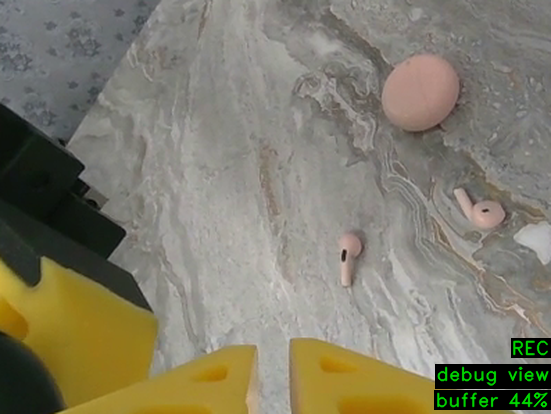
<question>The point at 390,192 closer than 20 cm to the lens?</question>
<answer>No.</answer>
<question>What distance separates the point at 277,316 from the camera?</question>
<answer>Roughly 38.1 cm from the viewpoint.</answer>
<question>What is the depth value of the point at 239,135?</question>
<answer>It's about 46.4 cm away.</answer>
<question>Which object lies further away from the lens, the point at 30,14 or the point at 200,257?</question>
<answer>The point at 30,14 lies farther out.</answer>
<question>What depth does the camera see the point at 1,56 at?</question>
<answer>Depth: 64.3 cm.</answer>
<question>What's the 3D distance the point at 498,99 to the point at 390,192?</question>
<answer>Somewhere around 8.5 cm.</answer>
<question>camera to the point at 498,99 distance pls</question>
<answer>Roughly 31.3 cm.</answer>
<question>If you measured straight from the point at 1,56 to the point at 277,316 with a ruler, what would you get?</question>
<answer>Straight line: 49.9 cm.</answer>
